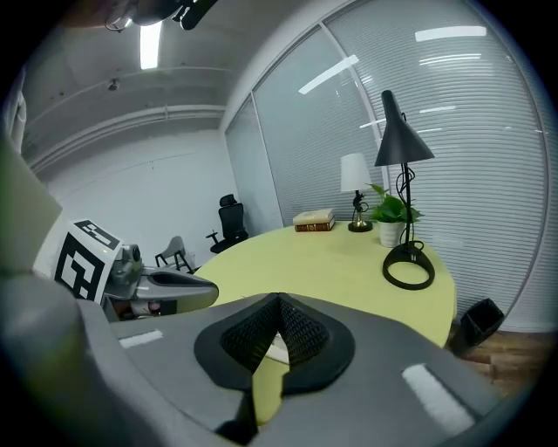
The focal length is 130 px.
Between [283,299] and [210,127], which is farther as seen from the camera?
[210,127]

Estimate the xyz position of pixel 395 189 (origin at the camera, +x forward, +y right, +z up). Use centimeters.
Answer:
(62.2, 69.2, 21.6)

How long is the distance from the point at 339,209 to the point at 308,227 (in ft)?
1.255

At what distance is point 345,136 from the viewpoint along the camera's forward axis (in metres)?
0.748

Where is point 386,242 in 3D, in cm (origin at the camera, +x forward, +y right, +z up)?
(39.6, 38.6, -6.2)

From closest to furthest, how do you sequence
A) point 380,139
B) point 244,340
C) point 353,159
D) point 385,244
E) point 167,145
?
point 244,340, point 385,244, point 353,159, point 380,139, point 167,145

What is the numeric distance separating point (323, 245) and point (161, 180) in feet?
8.475

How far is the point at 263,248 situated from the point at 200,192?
6.644 feet

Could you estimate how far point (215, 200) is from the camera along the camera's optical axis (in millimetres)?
2223

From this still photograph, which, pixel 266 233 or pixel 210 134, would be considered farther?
pixel 210 134

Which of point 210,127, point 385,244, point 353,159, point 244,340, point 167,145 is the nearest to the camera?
point 244,340

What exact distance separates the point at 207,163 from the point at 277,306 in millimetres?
2666

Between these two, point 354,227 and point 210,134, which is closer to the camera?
point 354,227

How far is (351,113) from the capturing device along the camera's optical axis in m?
0.649

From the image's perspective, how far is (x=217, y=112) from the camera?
5.941 ft

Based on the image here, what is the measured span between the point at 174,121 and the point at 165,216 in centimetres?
177.6

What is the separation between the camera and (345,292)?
10.83 inches

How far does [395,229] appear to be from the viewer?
0.359m

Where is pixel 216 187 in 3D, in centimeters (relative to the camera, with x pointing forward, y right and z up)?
(221.3, -114.2, 68.9)

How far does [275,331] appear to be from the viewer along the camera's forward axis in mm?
90

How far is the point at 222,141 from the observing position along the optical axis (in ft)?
7.155

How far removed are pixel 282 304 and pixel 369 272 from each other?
33.8 cm

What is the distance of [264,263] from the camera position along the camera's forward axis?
0.525 metres
